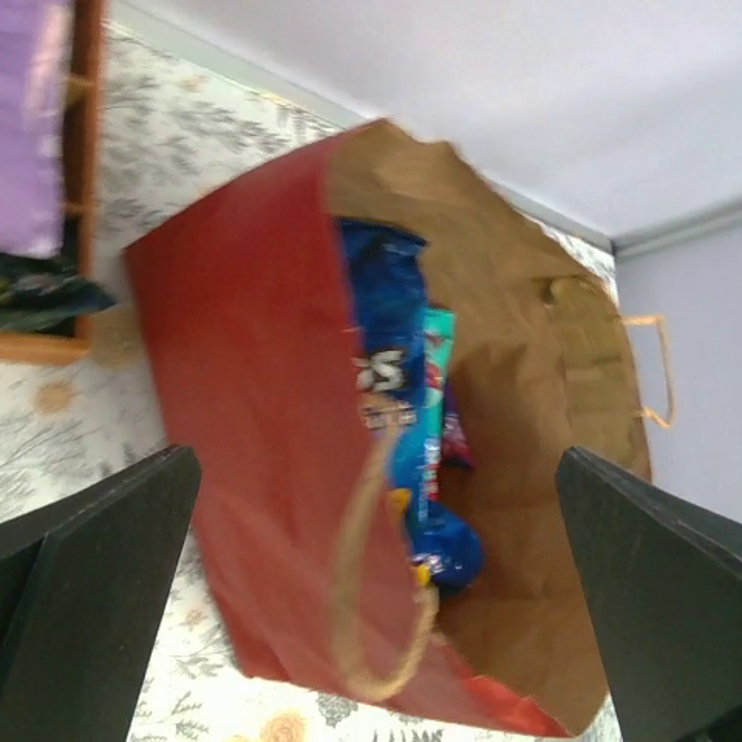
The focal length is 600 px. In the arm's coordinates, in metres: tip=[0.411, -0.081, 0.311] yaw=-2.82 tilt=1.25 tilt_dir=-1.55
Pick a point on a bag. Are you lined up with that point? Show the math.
Bag: pixel (240, 285)
Going straight down, the gripper lands at: (48, 503)
Error right in the image ≈ 0.020 m
Error up in the image ≈ 0.088 m
Image right, in the arm's axes = (cos(yaw), sin(yaw)) = (cos(-2.82), sin(-2.82)) = (-0.949, -0.316)
Image up, in the arm's axes = (-sin(yaw), cos(yaw)) = (0.316, -0.949)
Move = error right * image right + error up * image up = 0.020 * (-0.949, -0.316) + 0.088 * (0.316, -0.949) = (0.009, -0.090) m
Target = tip + move = (0.411, -0.081) + (0.009, -0.090) = (0.420, -0.171) m
Length of the move = sqrt(0.009^2 + (-0.090)^2) = 0.090 m
Lined up (within 0.02 m)? 0.090 >= 0.02, so no
